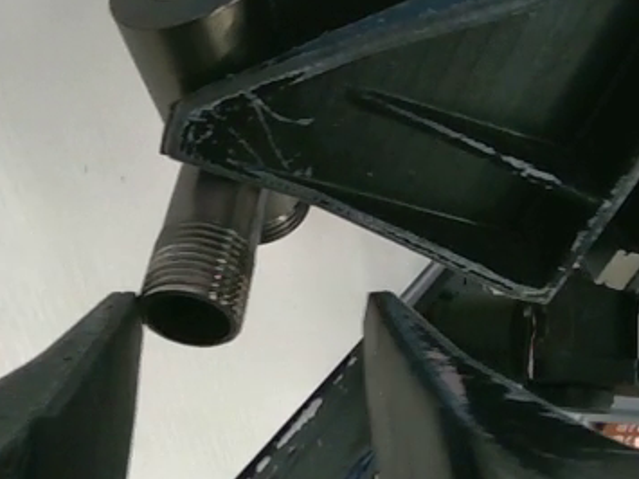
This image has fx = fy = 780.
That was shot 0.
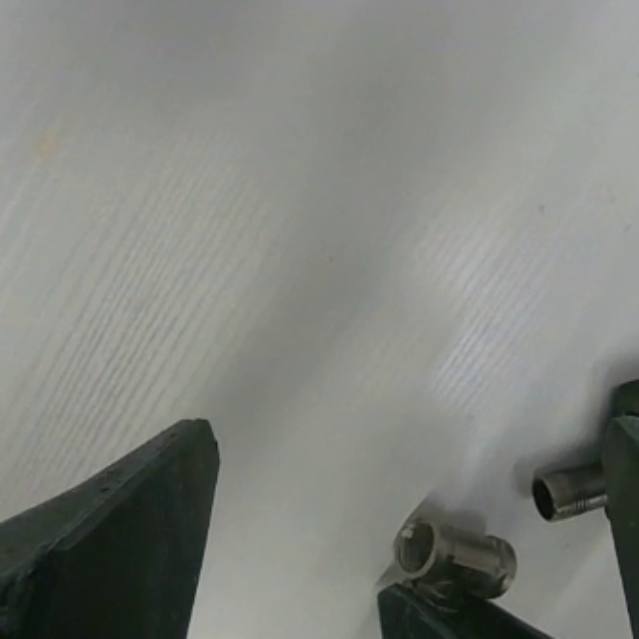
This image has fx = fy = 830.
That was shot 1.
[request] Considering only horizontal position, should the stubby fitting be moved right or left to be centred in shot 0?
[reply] right
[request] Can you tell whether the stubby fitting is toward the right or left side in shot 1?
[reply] right
